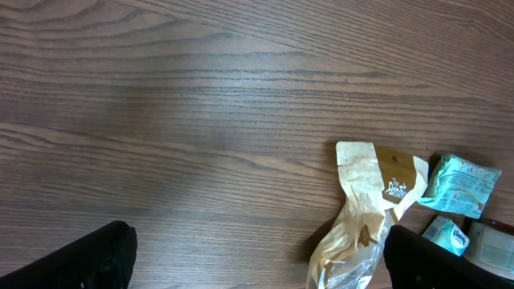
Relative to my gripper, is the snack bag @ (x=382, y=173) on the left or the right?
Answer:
right
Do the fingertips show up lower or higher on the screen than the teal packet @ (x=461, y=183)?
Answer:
lower
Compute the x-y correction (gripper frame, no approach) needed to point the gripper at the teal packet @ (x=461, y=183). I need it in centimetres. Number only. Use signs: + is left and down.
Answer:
[-26.8, 12.2]
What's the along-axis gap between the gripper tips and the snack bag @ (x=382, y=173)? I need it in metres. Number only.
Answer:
0.168
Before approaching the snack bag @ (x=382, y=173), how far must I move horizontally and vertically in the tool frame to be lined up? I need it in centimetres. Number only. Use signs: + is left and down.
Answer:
[-13.5, 7.9]
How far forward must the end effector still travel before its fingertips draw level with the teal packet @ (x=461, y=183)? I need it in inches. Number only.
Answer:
8.4
